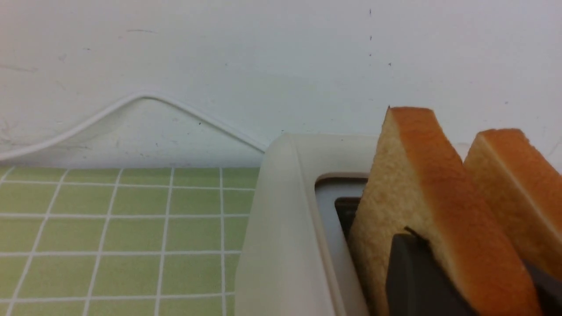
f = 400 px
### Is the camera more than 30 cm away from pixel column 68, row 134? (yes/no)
yes

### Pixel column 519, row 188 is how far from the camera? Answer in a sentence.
Pixel column 519, row 188 sits about 10.6 cm away.

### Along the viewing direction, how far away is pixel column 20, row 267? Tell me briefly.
30.3 cm, roughly.

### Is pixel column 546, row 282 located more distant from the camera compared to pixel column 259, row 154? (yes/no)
no

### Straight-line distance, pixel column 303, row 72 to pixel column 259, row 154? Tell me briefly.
About 10.6 cm, straight-line.

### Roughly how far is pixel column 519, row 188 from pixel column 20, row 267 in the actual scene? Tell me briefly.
Somewhere around 33.7 cm.

